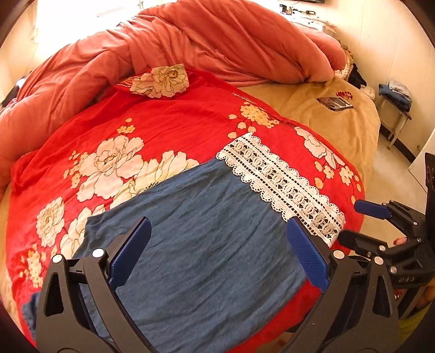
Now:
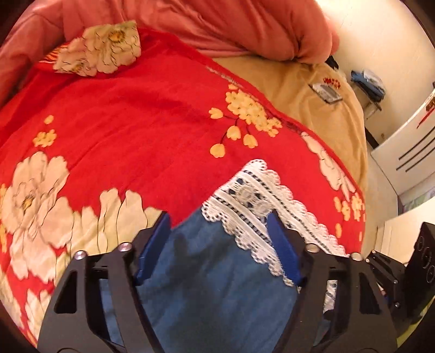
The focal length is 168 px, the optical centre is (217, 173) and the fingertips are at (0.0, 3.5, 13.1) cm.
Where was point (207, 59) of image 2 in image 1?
[233, 88]
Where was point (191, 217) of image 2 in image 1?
[210, 160]
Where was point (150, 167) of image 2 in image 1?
[194, 142]
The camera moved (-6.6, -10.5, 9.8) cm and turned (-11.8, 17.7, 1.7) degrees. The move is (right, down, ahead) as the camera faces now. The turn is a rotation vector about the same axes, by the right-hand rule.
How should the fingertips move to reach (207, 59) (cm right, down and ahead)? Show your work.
Match in image 1: (233, 88)
Lens distortion: too large to triangulate
Estimated depth ~ 24.6 cm
Right of the camera ~ -1.7 cm
Down from the camera ~ -20.1 cm
Offset = (right, down, depth) - fingertips = (-1.7, -20.1, 24.6) - (0.0, 3.5, 13.1) = (-1.7, -23.6, 11.5) cm
Would closing now pinch that exact spot? no
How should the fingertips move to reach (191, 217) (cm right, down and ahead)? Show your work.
Match in image 1: (210, 160)
Lens distortion: small
Without the rotation = (210, 160) rotated by (11.8, -17.7, -1.7) degrees = (153, 123)
Disparity in y = 123 - 217 = -94 px
Pixels from centre = 123 - 173 = -50 px
Depth = (focal length * move down - pixels from centre * move ahead) / disparity = (168 * (-10.5) - (-50) * 9.8) / (-94) = (-1764 - (-490)) / (-94) = -1274 / (-94) = 13.6 cm
Right of the camera = (x - centre x) * depth / focal length = (191 - 217) * 13.6 / 168 = -2.1 cm
Down from the camera = (y - centre y) * depth / focal length = (217 - 173) * 13.6 / 168 = 3.6 cm
Offset = (right, down, depth) - fingertips = (-2.1, 3.6, 13.6) - (0.0, 3.5, 13.1) = (-2.1, 0.1, 0.5) cm
Would closing now pinch that exact spot? maybe
